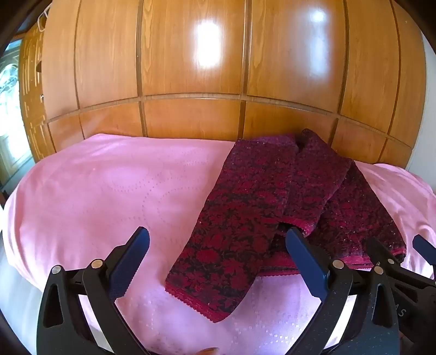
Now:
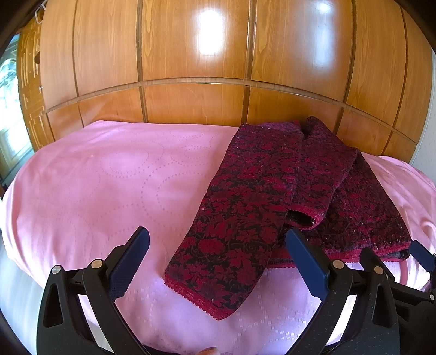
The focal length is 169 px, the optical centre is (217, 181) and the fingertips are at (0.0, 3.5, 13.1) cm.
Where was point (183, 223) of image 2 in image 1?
[182, 235]
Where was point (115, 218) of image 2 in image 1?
[118, 230]
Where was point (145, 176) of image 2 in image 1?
[145, 191]
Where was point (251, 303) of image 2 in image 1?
[246, 308]
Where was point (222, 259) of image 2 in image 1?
[217, 268]
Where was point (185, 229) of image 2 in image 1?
[184, 241]
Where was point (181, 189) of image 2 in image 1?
[180, 203]
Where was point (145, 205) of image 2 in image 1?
[146, 218]
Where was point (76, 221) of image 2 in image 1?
[80, 232]
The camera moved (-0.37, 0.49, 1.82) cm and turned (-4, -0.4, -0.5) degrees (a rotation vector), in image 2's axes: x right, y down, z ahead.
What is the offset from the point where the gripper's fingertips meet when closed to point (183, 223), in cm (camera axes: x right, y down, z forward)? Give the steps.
Same point in image 1: (182, 235)
Lens distortion: small
Corrected for the turn = (182, 235) rotated by (4, 0.4, 0.5) degrees = (183, 222)
Parallax in y = 222 − 223 = -1 px, too small to triangulate
Depth ≈ 22.5 cm
Right of the camera ≈ -4.7 cm
Down from the camera ≈ 5.8 cm
Offset = (right, down, depth) − fingertips = (-4.7, 5.8, 22.5) − (0.0, 3.5, 13.1) = (-4.7, 2.3, 9.4) cm
Is that point where the fingertips would close? no
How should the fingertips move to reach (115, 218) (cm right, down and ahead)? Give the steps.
Same point in image 1: (118, 230)
Lens distortion: too large to triangulate
Depth ≈ 22.2 cm
Right of the camera ≈ -15.9 cm
Down from the camera ≈ 5.7 cm
Offset = (right, down, depth) − fingertips = (-15.9, 5.7, 22.2) − (0.0, 3.5, 13.1) = (-15.9, 2.2, 9.1) cm
Is that point where the fingertips would close? no
